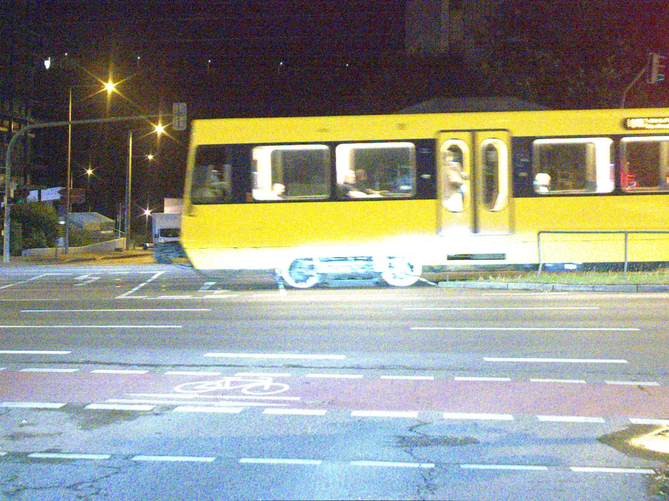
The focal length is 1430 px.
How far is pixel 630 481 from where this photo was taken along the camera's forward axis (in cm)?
863

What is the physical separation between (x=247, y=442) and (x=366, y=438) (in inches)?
34.4

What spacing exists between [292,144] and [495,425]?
1792 cm

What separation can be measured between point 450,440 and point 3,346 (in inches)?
327

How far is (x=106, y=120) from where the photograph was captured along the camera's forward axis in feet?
179

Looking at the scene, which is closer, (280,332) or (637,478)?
(637,478)

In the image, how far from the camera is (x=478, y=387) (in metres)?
13.2

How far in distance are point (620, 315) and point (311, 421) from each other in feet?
36.1

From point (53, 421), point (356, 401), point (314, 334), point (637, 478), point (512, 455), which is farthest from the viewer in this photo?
point (314, 334)

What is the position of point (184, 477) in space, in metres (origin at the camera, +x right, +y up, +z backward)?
(-0.91, -1.37, -8.69)

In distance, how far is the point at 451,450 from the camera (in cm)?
982

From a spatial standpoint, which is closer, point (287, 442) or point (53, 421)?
point (287, 442)

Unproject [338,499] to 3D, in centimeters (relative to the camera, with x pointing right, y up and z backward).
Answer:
(2, -138, -799)

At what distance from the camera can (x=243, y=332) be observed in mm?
18689

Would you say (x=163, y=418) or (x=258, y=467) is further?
(x=163, y=418)

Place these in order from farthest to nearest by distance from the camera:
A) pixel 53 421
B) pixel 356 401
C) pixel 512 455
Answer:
pixel 356 401 → pixel 53 421 → pixel 512 455

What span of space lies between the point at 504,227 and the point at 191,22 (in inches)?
305

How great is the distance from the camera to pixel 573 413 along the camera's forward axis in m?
11.6

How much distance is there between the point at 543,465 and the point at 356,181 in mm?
19320

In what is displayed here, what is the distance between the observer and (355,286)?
28.8m

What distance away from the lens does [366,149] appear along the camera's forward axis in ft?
93.1

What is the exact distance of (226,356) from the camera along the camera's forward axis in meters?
15.8

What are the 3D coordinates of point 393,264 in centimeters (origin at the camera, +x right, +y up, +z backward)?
(117, -27, -2848)
